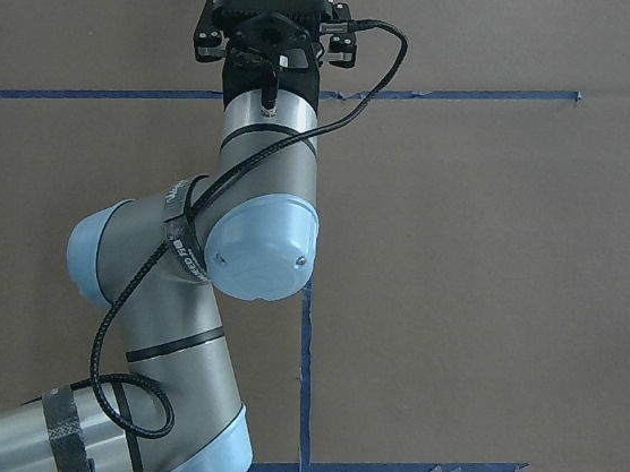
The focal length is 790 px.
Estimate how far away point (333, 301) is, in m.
0.816
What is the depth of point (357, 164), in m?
0.866
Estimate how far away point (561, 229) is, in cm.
84.7
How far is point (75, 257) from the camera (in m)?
0.597
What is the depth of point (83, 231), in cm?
60.2
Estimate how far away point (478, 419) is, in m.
0.773
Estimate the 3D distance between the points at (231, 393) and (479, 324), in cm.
31.6
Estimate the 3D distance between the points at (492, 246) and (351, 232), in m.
0.149
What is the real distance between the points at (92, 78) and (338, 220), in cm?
32.5
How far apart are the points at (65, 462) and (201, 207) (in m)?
0.194
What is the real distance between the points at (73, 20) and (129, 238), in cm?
45.0
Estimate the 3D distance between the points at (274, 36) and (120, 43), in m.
0.397
